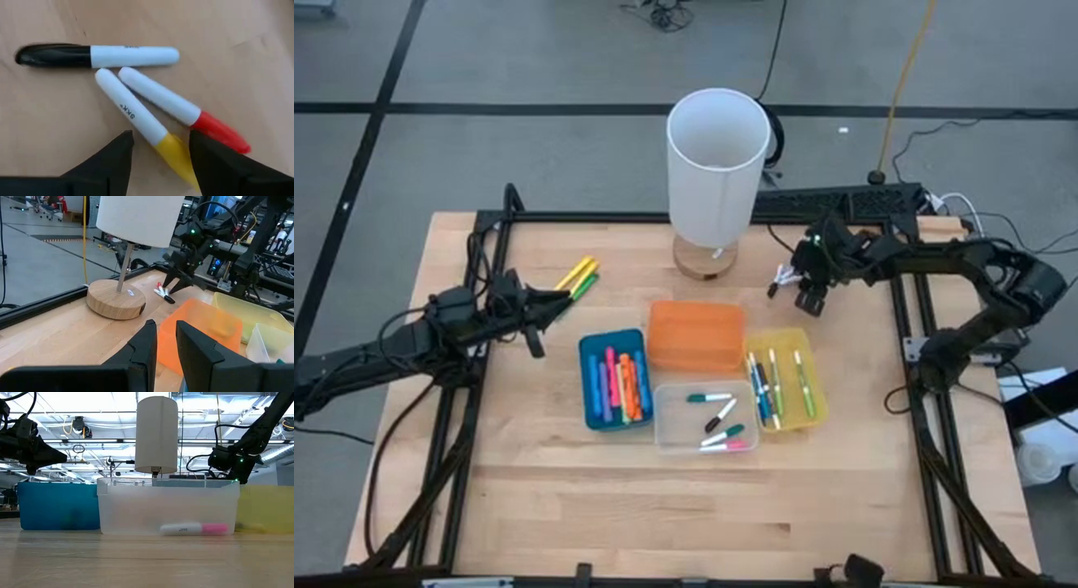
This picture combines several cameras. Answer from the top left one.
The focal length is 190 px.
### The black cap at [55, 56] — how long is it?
approx. 3.9 cm

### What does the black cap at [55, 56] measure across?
approx. 1.3 cm

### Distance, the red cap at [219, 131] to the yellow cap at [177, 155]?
approx. 2.8 cm

